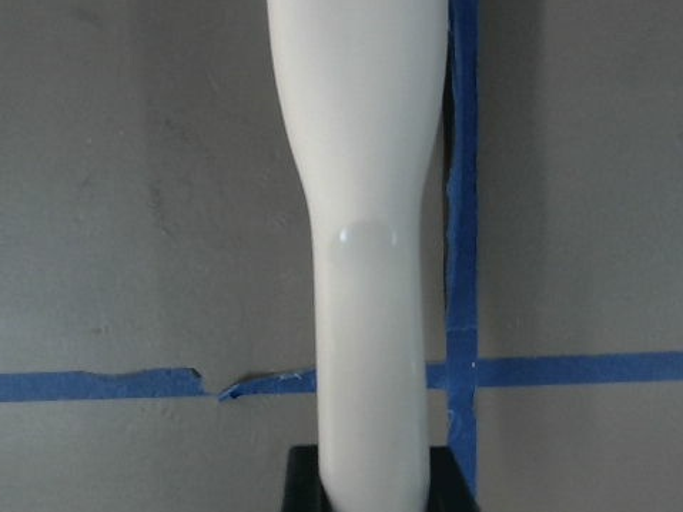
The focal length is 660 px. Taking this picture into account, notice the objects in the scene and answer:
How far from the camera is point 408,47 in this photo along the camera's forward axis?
0.15 meters

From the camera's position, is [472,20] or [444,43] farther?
[472,20]

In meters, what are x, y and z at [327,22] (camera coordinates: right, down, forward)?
(-0.003, -0.052, 0.145)

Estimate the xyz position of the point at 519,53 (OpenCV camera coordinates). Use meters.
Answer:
(0.052, -0.059, 0.192)

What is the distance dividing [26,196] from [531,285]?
0.523 feet

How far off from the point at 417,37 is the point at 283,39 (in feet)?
0.10

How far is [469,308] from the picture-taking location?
8.24 inches

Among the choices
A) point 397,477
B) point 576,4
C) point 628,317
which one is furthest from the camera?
point 628,317

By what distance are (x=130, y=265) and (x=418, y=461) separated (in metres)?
0.11

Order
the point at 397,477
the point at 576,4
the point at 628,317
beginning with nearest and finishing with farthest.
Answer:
1. the point at 397,477
2. the point at 576,4
3. the point at 628,317

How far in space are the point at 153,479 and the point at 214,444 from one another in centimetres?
2.5

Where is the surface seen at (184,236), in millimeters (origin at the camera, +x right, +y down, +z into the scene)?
(-49, -6, 205)

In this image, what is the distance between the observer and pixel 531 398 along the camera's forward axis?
0.712ft

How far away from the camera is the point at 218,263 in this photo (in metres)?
0.21

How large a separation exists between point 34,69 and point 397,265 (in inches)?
5.02

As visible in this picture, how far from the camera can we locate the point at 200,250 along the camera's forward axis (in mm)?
206

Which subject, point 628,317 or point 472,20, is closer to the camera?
point 472,20

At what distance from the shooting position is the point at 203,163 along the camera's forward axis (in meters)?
0.20

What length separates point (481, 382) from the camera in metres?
0.21

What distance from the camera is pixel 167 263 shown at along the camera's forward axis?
207 millimetres

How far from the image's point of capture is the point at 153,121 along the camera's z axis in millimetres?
197

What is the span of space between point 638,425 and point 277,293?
126mm
